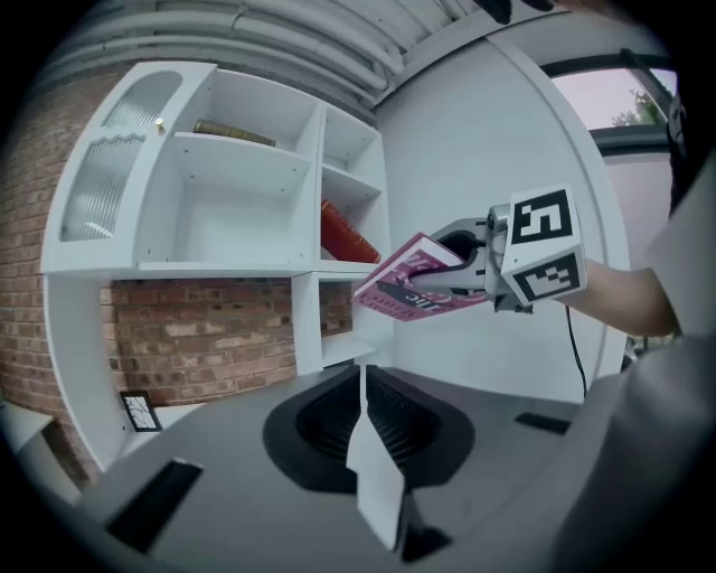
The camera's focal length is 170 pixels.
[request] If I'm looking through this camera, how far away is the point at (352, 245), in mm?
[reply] 545
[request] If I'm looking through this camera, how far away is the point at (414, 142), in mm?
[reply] 830
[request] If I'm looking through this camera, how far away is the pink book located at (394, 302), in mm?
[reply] 317
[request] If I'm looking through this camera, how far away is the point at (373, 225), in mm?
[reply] 641
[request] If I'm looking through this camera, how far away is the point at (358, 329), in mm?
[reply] 719
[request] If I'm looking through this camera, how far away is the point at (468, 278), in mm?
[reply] 163
